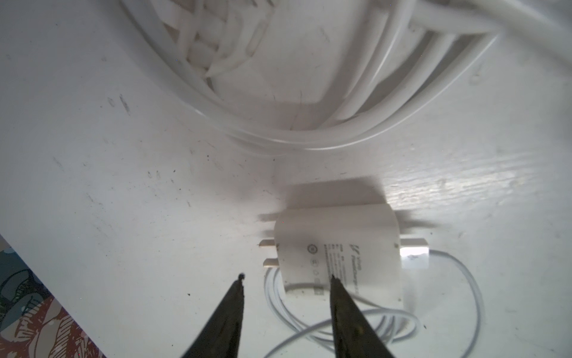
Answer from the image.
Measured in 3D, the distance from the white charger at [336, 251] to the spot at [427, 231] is 2.1 inches.
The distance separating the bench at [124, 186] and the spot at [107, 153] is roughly 1.0 inches.
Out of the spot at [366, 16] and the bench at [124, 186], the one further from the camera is the bench at [124, 186].
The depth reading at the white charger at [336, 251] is 3.7 inches.
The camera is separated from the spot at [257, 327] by 7.1 inches.
